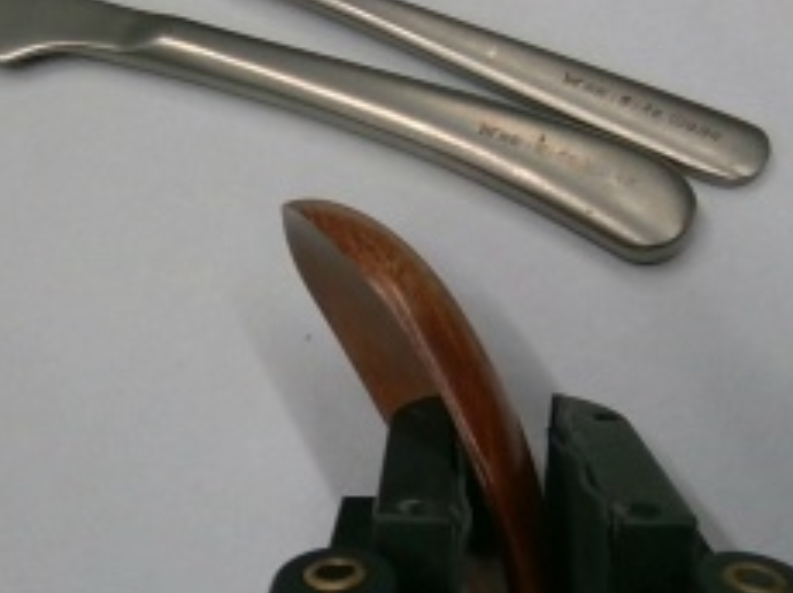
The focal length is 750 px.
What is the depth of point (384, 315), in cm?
9.0
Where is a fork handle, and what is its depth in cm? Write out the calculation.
Position in the image: (560, 81)
Edge pixels: (504, 94), (525, 42)
Size in the image = √((525 − 504)² + (94 − 42)²) = 56 px
Physical size ≈ 1.1 cm
Depth = focal length × physical size / size in the image = 750 × 1.1 / 56 = 14.7 cm
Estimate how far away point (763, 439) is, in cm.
11.1
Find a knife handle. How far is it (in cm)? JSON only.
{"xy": [387, 105], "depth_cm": 13.6}
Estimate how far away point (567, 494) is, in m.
0.082
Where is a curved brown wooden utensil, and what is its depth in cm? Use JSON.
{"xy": [387, 305], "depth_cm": 8.8}
